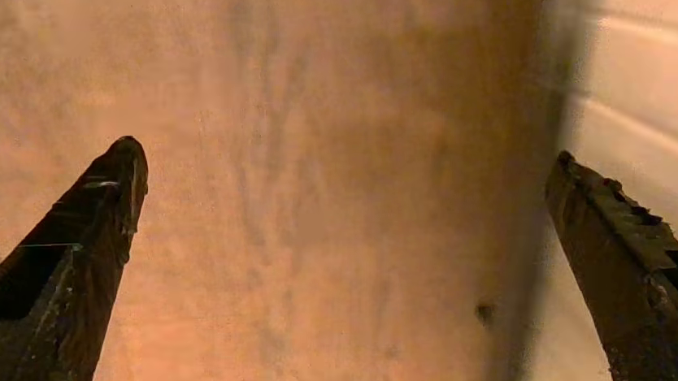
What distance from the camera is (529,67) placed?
0.41 meters

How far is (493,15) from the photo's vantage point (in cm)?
39.1

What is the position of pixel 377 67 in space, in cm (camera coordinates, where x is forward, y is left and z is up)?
(39.9, -2.8, 9.2)

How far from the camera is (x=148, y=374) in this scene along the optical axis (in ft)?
1.66

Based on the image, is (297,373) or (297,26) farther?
(297,373)

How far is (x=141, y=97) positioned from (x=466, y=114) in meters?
0.25

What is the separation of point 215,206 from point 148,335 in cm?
15.3

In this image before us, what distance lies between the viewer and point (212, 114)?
1.312 feet

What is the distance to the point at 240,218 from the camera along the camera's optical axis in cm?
44.4

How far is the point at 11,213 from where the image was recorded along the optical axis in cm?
41.0

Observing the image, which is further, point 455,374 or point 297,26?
point 455,374

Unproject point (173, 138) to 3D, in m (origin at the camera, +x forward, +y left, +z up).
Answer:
(0.405, 0.130, 0.041)

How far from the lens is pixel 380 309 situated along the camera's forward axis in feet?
1.67

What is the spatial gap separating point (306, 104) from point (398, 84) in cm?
7.2

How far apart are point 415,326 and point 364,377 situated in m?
0.08

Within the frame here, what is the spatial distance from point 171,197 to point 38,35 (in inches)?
6.06

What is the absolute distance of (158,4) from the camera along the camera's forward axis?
14.15 inches

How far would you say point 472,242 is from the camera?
48.5cm

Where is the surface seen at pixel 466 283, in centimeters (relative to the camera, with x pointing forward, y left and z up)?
(50.7, -11.9, -8.9)

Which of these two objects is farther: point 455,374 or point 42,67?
point 455,374

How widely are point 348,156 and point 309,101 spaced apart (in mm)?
57
